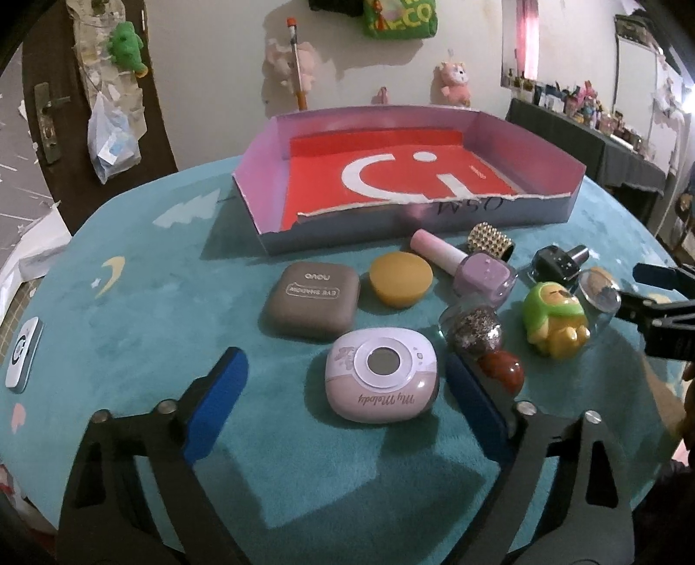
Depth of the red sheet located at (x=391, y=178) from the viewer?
~28.2 cm

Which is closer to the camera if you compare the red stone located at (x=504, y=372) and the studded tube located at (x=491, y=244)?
The red stone

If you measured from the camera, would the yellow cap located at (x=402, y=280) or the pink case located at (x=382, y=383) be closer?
The pink case

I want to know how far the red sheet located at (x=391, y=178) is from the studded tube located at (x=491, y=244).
~15.3 cm

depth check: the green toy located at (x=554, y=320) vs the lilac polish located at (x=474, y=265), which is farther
The lilac polish

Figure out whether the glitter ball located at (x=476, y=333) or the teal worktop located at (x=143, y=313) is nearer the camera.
The glitter ball

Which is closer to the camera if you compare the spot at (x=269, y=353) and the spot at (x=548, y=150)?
The spot at (x=269, y=353)

